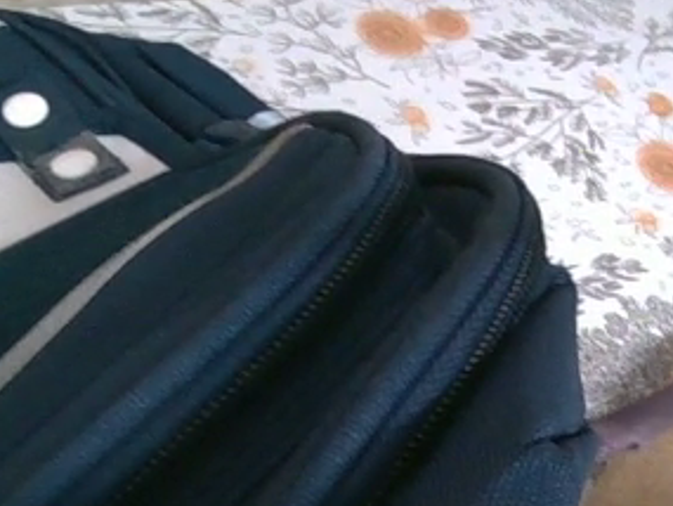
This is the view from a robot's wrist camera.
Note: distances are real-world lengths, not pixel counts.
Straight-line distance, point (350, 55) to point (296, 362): 41.4cm.
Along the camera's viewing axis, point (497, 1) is 60.0cm out.
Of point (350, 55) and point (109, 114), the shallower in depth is point (109, 114).
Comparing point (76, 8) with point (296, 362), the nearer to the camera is point (296, 362).
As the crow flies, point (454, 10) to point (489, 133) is 10.5cm.
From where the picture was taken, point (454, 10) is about 58.4cm away.
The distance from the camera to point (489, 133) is 52.0cm.
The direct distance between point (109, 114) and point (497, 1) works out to 33.5cm.
